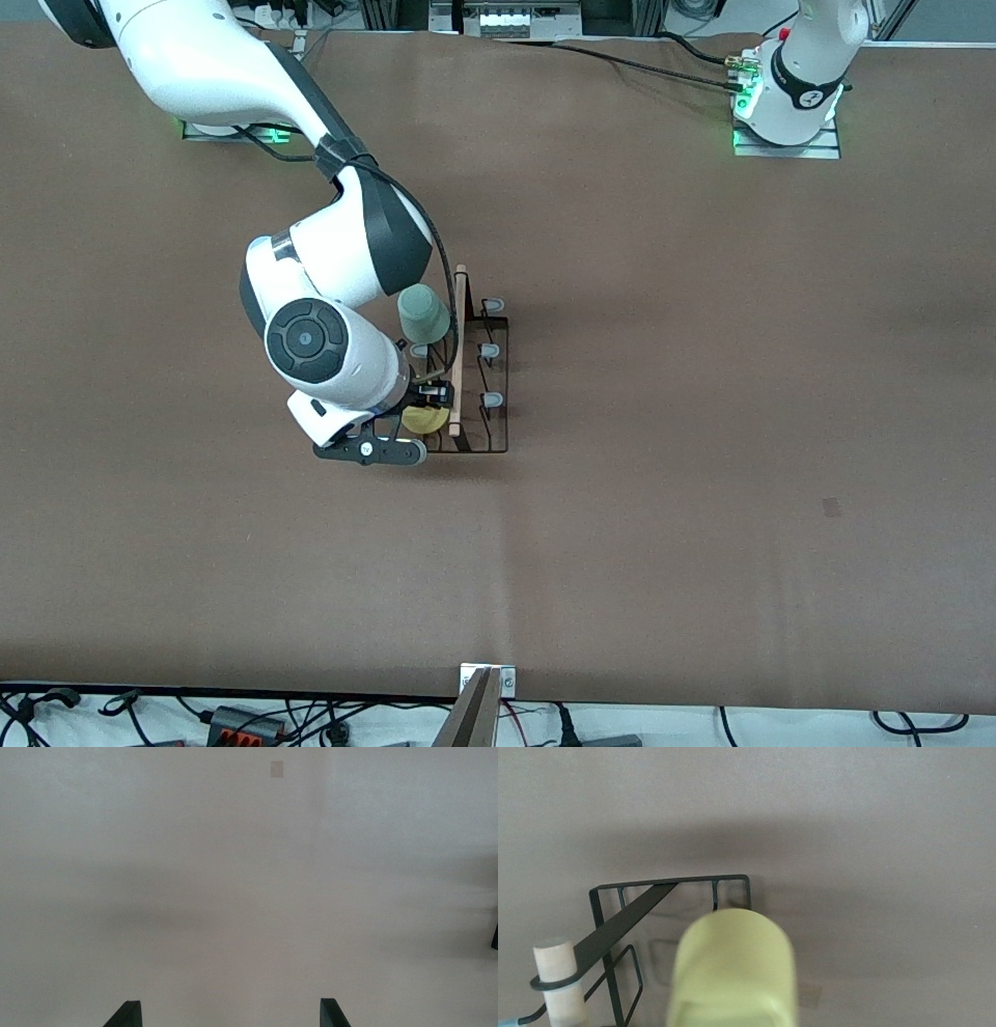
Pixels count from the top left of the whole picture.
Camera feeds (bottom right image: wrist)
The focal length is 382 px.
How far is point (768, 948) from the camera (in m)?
0.21
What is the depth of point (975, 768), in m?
0.27
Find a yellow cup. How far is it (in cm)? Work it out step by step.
Pixel: (734, 1001)
Edges: (669, 1002), (797, 1002)
Apparent size = 797 − 669 = 128 px
True size ≈ 6.3 cm
Distance from the camera = focal length × true size ÷ apparent size = 382 × 6.3 ÷ 128 = 18.8 cm
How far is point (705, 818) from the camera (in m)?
0.30
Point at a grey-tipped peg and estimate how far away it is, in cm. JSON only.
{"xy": [568, 1012], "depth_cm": 14.9}
